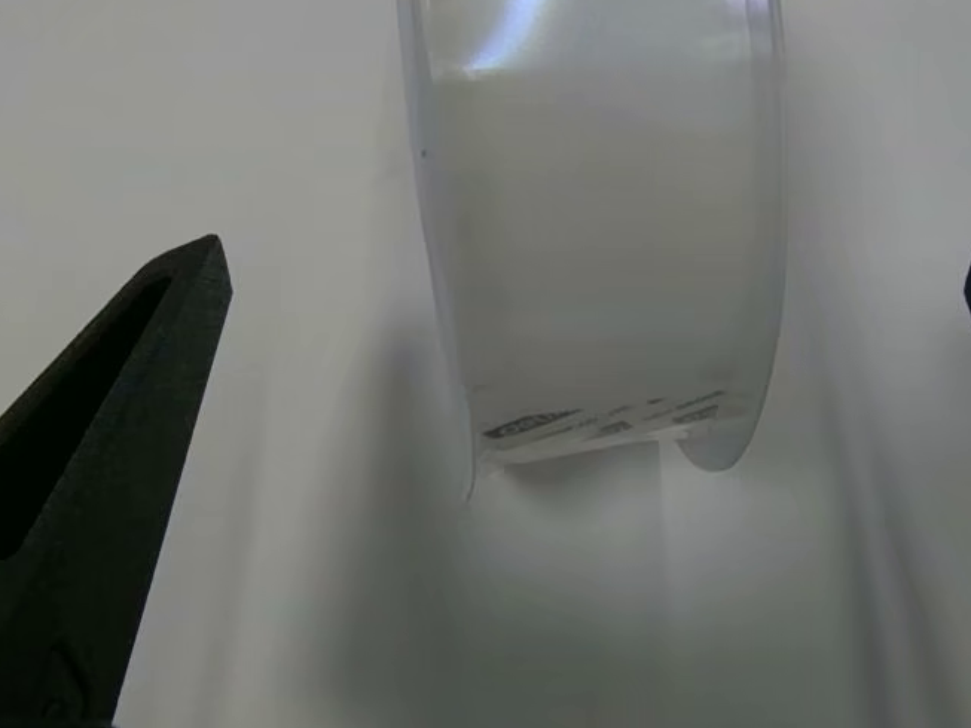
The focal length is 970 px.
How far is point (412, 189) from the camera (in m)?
0.20
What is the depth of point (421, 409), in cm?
17.9
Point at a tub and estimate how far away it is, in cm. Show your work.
Position in the image: (592, 138)
Edge pixels: (412, 130), (783, 98)
Size in the image = sqrt((783 - 412)**2 + (130 - 98)**2) = 372 px
Actual size ~ 3.6 cm
Distance = focal length * actual size / size in the image = 970 * 3.6 / 372 = 9.4 cm
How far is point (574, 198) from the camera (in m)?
0.09
